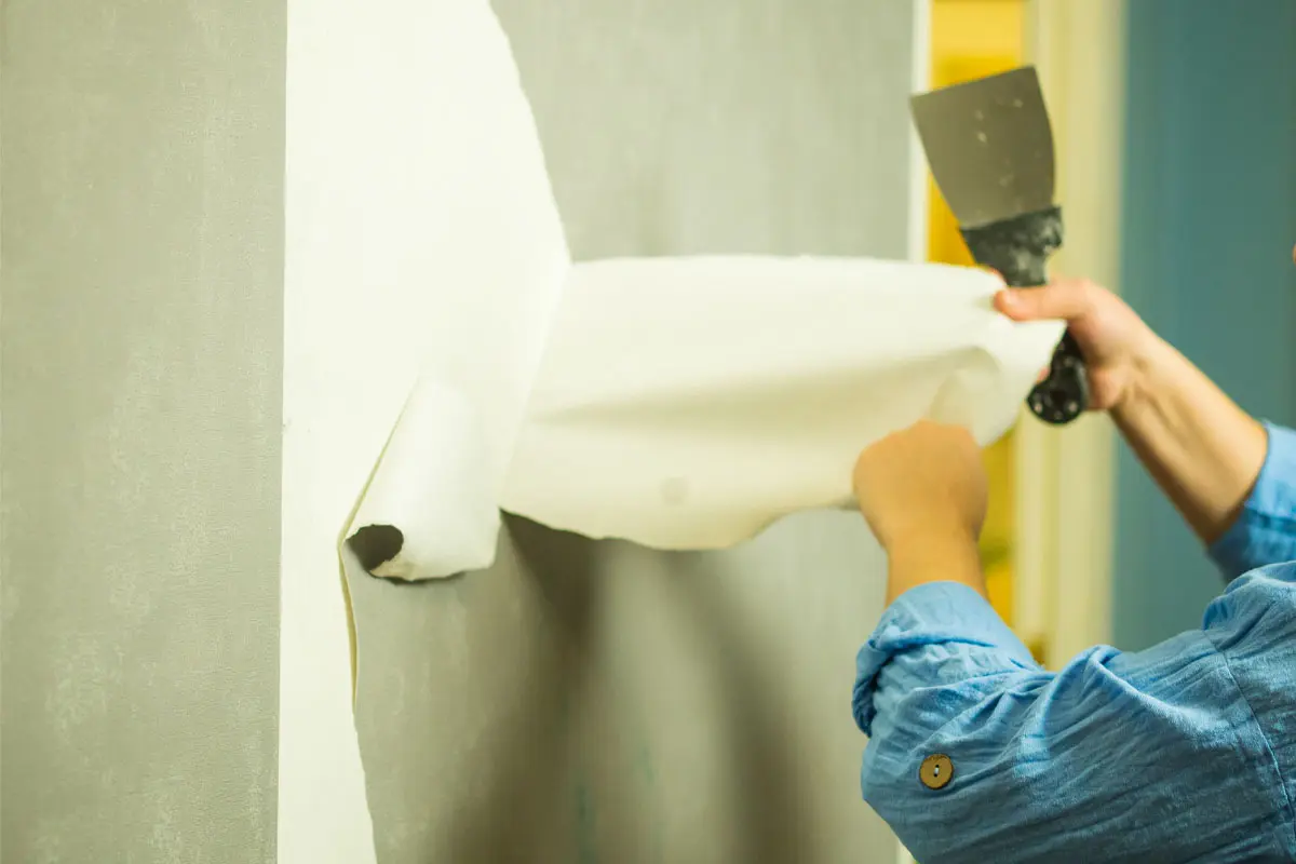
Tell me whether the spot at pixel [898, 153] is closer to the camera than the scraper.
A. No
B. Yes

A

Find the distance between the spot at pixel [118, 431] and the camera.
A. 11.1 in
B. 7.4 in

A

I want to know how far the spot at pixel [785, 26] is from the camera.
A. 10.4 in
B. 17.9 in
C. 3.5 in
D. 6.0 in

B

Please report the distance between the lens and the spot at pixel [556, 586].
A. 22.0 in
B. 32.3 in
C. 15.0 in

C

need distance the scraper at [1006, 199] to the spot at pixel [556, 586]
A. 2.2 in
B. 3.5 in
C. 1.3 in
D. 5.6 in

D

